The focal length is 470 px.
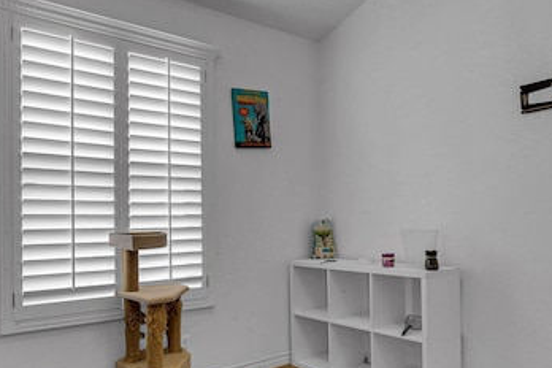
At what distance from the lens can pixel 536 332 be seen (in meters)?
2.52

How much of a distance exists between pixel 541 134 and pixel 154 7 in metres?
2.31

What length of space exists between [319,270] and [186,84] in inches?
64.0

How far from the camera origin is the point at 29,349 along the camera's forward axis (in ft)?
7.35

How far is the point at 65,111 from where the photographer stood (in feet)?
7.93

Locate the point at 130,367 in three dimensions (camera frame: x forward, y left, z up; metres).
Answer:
(2.36, 0.76, -0.96)

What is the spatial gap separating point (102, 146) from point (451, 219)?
209 centimetres

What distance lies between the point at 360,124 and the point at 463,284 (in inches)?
51.7

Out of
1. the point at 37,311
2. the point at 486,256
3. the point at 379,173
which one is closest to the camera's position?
the point at 37,311

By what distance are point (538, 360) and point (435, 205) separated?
1.02 meters

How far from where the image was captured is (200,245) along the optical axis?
292 cm

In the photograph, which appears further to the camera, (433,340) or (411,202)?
(411,202)

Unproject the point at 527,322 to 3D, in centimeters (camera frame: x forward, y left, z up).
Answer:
(255, -136, -76)

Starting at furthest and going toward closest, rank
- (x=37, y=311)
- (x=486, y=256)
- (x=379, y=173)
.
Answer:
(x=379, y=173) > (x=486, y=256) > (x=37, y=311)

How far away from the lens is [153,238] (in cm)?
233

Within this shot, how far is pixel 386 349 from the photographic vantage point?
2893mm

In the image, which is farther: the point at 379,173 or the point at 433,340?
the point at 379,173

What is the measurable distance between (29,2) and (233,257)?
6.03 ft

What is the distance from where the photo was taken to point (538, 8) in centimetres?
264

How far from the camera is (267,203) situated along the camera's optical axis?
3324 mm

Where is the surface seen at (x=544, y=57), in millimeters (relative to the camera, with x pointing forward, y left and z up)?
(2601, -1415, 655)

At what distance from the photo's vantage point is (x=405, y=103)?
10.5 ft
